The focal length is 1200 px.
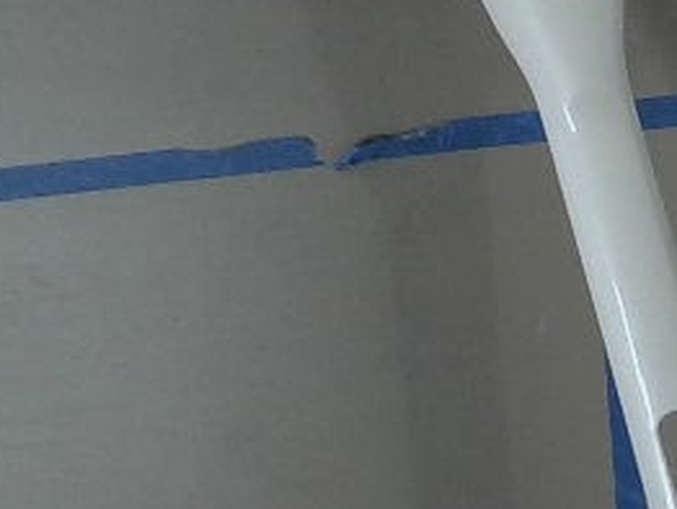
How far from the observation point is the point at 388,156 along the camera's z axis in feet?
1.14

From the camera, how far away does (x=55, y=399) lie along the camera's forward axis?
1.275 ft

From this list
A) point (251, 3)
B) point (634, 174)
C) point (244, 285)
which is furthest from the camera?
point (244, 285)

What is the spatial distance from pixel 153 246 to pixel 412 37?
0.10 metres

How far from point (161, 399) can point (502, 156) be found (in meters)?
0.13

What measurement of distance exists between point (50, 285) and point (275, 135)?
0.269 ft

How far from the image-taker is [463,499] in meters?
0.40

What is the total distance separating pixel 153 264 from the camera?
0.37 metres

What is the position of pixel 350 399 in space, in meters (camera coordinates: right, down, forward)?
(0.004, 0.044, 0.382)

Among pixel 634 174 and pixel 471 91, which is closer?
pixel 634 174

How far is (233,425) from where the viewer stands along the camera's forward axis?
389mm

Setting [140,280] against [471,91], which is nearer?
[471,91]

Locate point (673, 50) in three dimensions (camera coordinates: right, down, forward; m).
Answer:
(0.094, -0.057, 0.328)

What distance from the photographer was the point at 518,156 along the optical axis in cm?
34.5

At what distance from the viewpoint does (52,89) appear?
0.35 metres

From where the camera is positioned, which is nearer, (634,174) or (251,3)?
(634,174)

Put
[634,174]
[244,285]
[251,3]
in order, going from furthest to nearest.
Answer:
[244,285]
[251,3]
[634,174]

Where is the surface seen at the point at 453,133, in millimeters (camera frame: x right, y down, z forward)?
(33, -35, 344)

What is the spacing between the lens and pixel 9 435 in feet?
1.30

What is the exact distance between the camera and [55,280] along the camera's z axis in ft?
1.22

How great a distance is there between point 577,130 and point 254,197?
0.11 metres

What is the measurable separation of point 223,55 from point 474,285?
0.330ft
